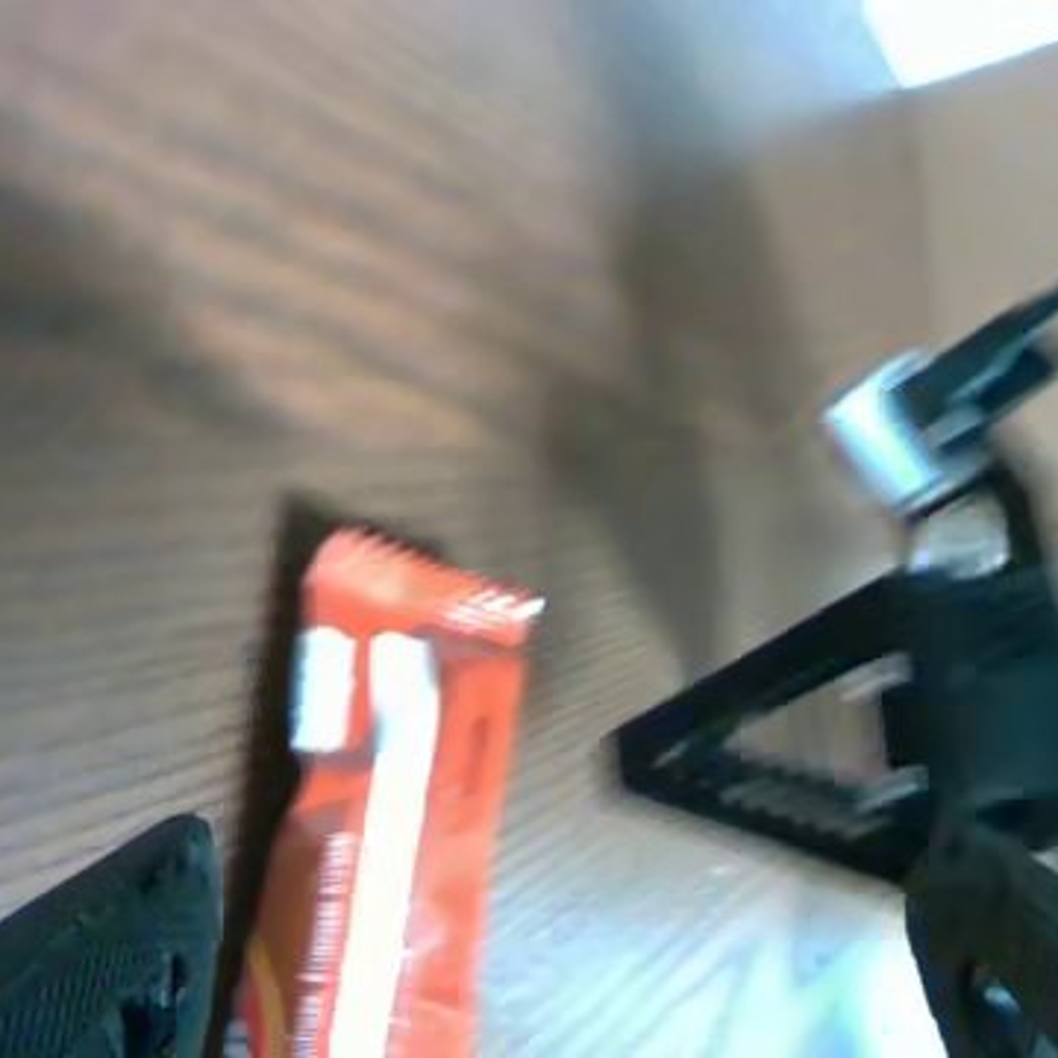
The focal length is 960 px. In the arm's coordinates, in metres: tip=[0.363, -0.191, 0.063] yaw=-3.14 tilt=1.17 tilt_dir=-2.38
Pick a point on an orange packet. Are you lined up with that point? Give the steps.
Orange packet: at (360, 983)
Spot straight below the gripper: (69, 828)
Offset right in the image ≈ 0.047 m
Offset up in the image ≈ -0.026 m
Image right, in the arm's axes = (cos(yaw), sin(yaw)) = (cos(-3.14), sin(-3.14)) = (-1.000, -0.002)
Image up, in the arm's axes = (-sin(yaw), cos(yaw)) = (0.002, -1.000)
Move = offset right × image right + offset up × image up = 0.047 × (-1.000, -0.002) + (-0.026) × (0.002, -1.000) = (-0.047, 0.026) m
Goal = tip + move = (0.363, -0.191) + (-0.047, 0.026) = (0.316, -0.165) m
Length of the move = √((-0.047)² + 0.026²) = 0.054 m
Lined up (within 0.02 m)? 0.054 ≥ 0.02, so no
